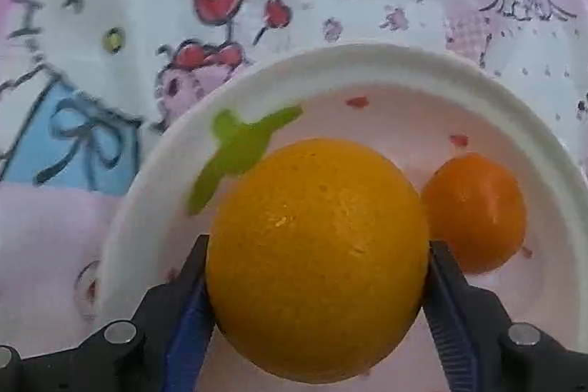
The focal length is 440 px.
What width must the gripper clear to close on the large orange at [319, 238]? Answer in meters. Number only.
0.048
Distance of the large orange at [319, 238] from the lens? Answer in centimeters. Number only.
8.3
